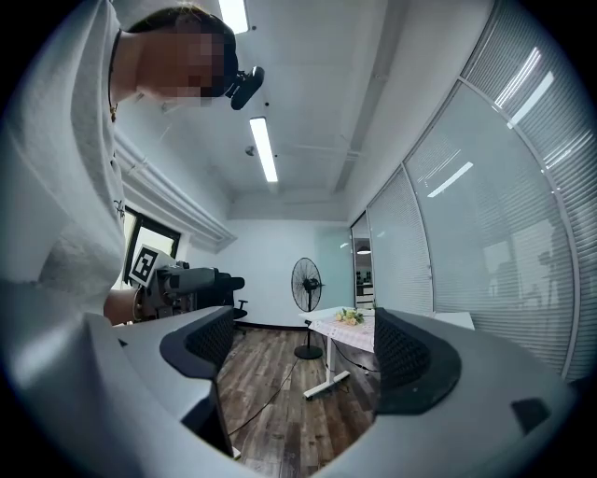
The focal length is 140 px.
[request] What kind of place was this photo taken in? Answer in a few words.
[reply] An indoor office-like room
[request] how far away is the spot at column 259, row 295 from the camera in this shot
Give it in m.
[reply] 2.83 m
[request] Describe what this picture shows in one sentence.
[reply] A fisheye view past two gripper jaws shows a person wearing a head-mounted device at the left, a black pedestal fan on a wood-look floor, and a table with something yellow and green on it beside a glass partition.
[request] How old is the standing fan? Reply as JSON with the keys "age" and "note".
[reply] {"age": null, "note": "The fan's age can't be told from the photo."}
[request] I'd like the distance from the camera to the table at column 346, row 330. Give it in m.
[reply] 0.75 m
